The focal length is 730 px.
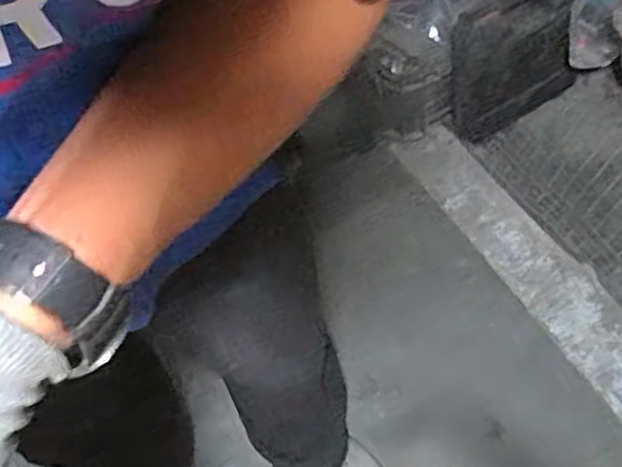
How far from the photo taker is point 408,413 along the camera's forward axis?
1.22 m

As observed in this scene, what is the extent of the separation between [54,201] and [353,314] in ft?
3.50

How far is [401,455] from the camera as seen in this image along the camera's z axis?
118.7cm

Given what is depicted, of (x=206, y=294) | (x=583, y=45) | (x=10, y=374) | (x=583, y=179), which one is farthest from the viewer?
(x=583, y=179)

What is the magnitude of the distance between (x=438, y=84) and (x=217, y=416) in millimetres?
720

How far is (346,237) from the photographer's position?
137.1 centimetres

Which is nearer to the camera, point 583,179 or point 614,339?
point 614,339

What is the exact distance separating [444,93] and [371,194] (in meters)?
0.25

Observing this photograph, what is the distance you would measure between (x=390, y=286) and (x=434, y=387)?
7.92 inches

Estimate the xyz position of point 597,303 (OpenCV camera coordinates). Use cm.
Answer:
(50.8, 12.3, 125.2)

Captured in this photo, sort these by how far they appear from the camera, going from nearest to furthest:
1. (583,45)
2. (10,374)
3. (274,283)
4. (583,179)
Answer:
(10,374) < (274,283) < (583,45) < (583,179)

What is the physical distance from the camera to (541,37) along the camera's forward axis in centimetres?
128.8

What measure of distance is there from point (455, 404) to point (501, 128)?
56.7 centimetres

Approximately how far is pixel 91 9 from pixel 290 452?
94.9 centimetres

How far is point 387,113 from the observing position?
1.42 metres

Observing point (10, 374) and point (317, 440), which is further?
point (317, 440)

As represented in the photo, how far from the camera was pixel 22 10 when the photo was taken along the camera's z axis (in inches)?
8.57

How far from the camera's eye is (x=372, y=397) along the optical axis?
1248mm

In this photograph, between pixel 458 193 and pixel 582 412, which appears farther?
pixel 458 193

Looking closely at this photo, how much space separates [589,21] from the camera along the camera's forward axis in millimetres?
1238

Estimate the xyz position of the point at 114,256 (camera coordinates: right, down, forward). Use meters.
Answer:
(-0.068, 0.007, 0.272)

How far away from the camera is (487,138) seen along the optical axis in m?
1.45

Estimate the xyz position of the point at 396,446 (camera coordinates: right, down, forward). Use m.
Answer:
(0.143, 0.339, 1.194)
